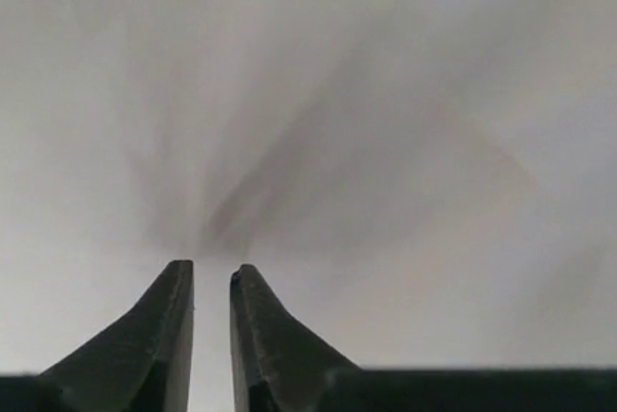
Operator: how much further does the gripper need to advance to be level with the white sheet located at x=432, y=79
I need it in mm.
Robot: 27
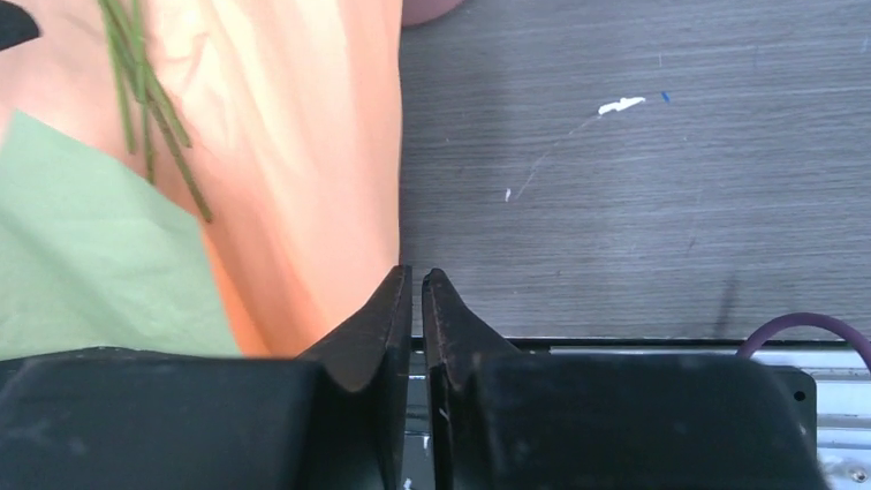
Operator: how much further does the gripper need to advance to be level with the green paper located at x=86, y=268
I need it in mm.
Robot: 102
